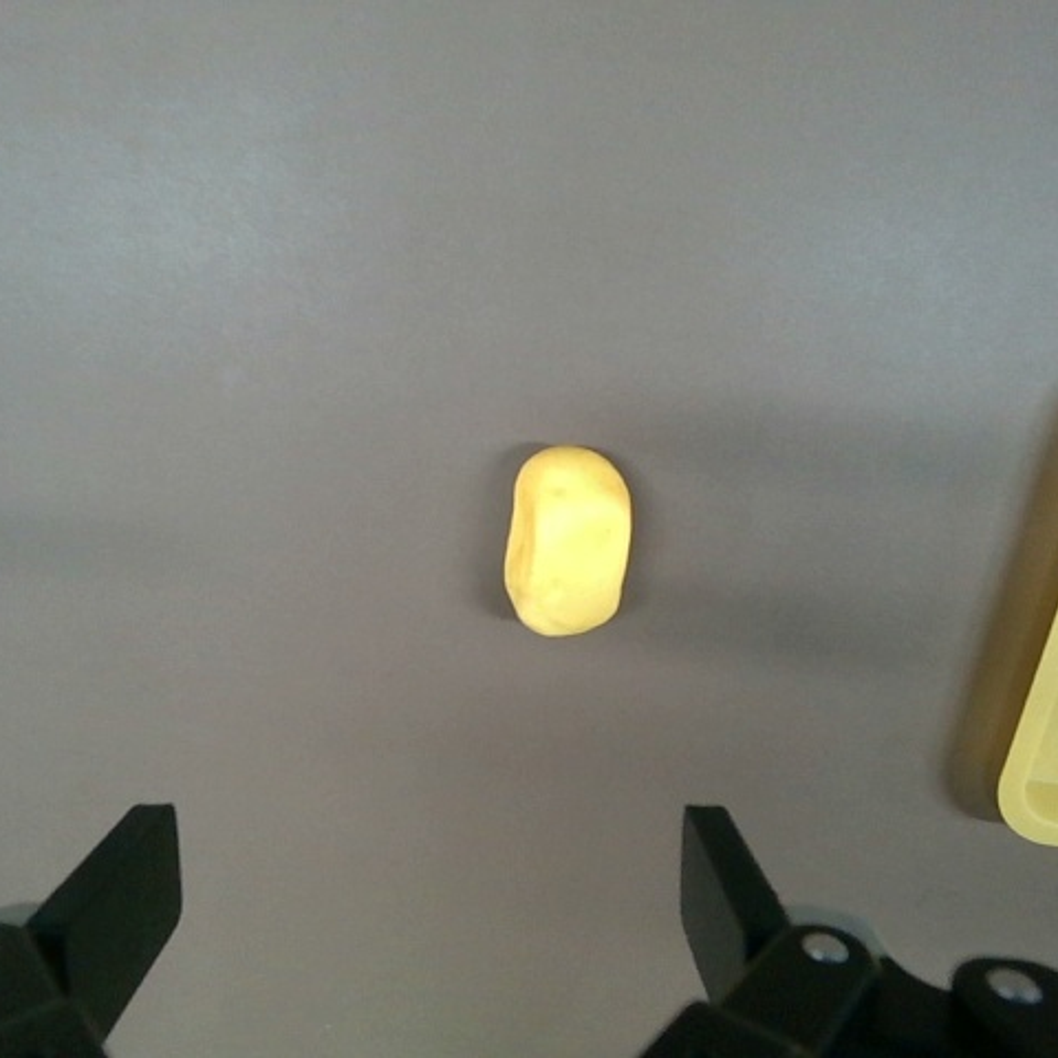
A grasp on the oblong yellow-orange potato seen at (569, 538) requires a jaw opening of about 5.6 cm.
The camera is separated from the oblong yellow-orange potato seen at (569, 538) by 39.5 cm.
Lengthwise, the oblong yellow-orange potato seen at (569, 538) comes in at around 9.1 cm.
